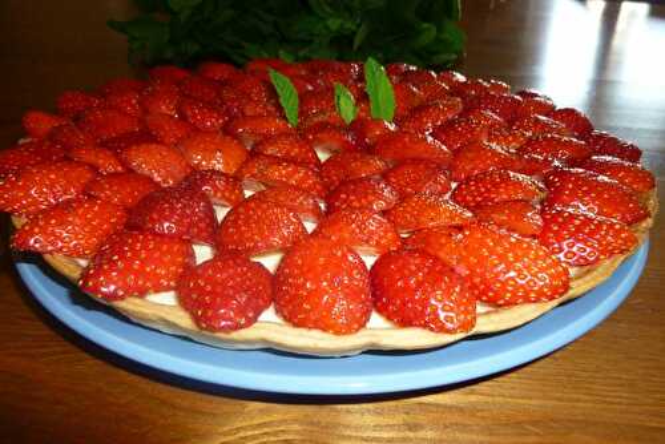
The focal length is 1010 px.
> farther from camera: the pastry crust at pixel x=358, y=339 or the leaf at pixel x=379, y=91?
The farther one is the leaf.
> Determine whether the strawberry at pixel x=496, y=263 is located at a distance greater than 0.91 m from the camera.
No
